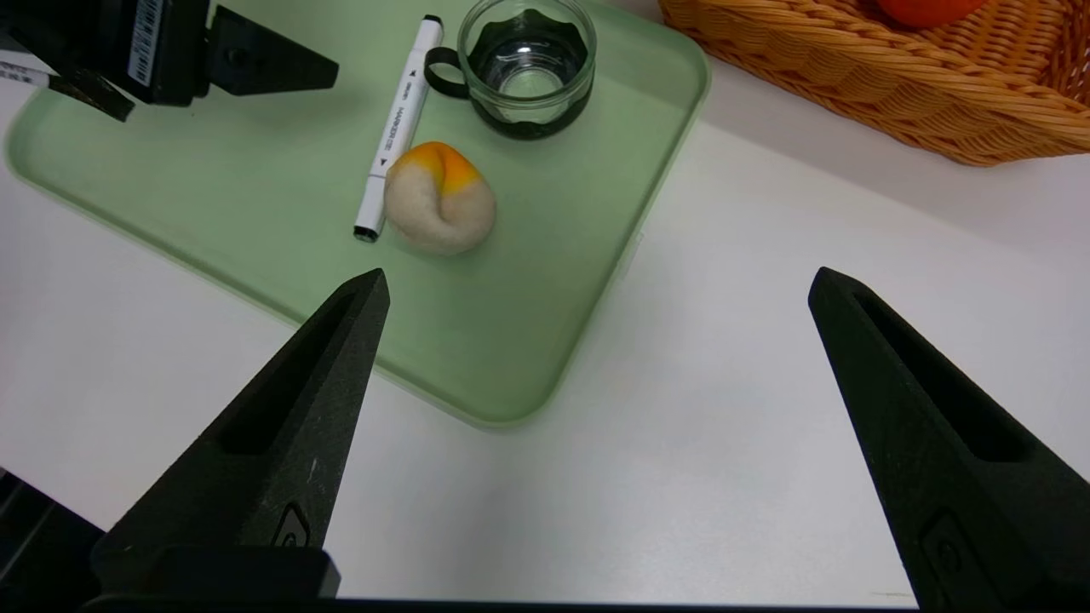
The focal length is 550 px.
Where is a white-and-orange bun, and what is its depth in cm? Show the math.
Pixel: (440, 198)
Opposite edges: (397, 160), (480, 243)
Size in the image = √((480 - 397)² + (243 - 160)²) = 117 px
Real size ≈ 6.1 cm
Depth = focal length · real size / size in the image = 550 · 6.1 / 117 = 28.7 cm
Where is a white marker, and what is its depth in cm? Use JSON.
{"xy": [406, 107], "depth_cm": 33.6}
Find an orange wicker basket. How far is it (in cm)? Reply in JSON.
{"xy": [971, 88], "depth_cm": 24.7}
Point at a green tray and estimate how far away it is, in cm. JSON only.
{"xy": [225, 180], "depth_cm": 34.1}
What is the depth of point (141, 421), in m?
0.31
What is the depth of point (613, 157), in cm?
33.8
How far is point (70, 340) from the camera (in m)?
0.32
